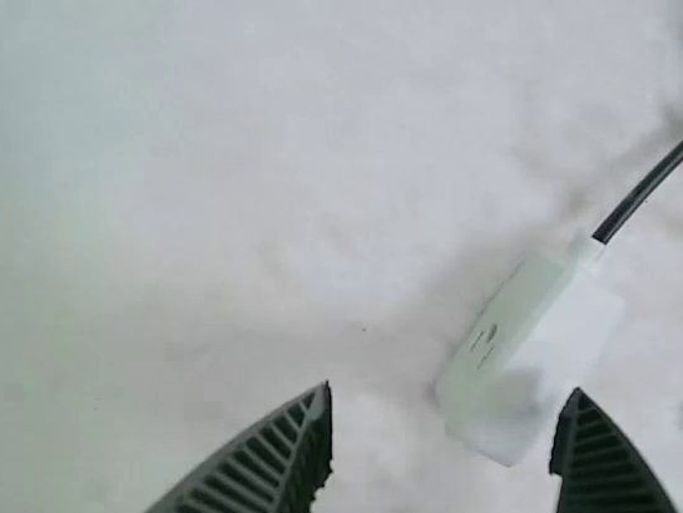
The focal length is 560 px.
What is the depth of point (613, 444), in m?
0.103
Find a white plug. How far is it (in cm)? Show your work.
Location: (542, 333)
Opposite edges: (463, 440), (603, 248)
Size in pixels = sqrt((603 - 463)^2 + (440 - 248)^2) = 238 px
True size: about 6.2 cm
Distance from the camera = focal length * true size / size in pixels = 560 * 6.2 / 238 = 14.6 cm
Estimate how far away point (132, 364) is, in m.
0.164
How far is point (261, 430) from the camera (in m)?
0.107
